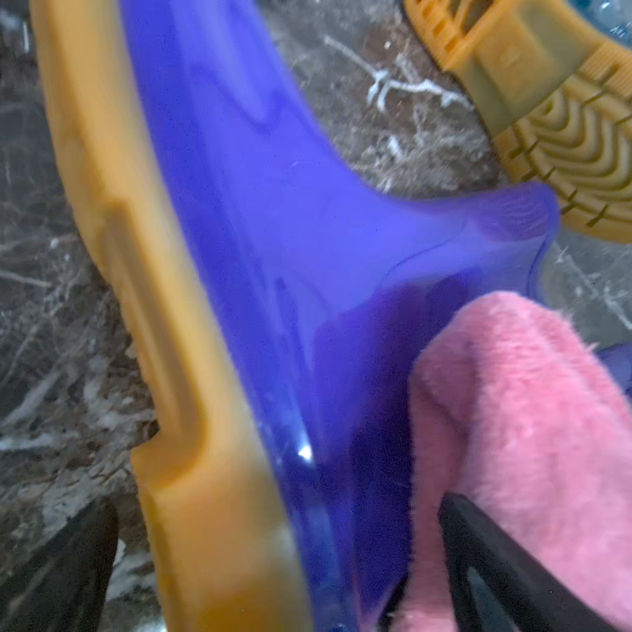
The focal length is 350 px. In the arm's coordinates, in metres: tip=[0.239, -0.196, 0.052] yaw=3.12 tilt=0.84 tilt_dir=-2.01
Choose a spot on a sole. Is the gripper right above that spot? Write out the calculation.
Sole: at (595, 124)
Where the gripper would land: (226, 488)
Gap right in the image ≈ 0.208 m
Gap up in the image ≈ 0.188 m
Image right, in the arm's axes = (cos(yaw), sin(yaw)) = (cos(3.12), sin(3.12)) = (-1.000, 0.022)
Image up, in the arm's axes = (-sin(yaw), cos(yaw)) = (-0.022, -1.000)
Move = gap right × image right + gap up × image up = 0.208 × (-1.000, 0.022) + 0.188 × (-0.022, -1.000) = (-0.212, -0.183) m
New position = tip + move = (0.239, -0.196) + (-0.212, -0.183) = (0.027, -0.379) m
Length of the move = √((-0.212)² + (-0.183)²) = 0.280 m
Lined up (within 0.02 m)? 0.280 ≥ 0.02, so no
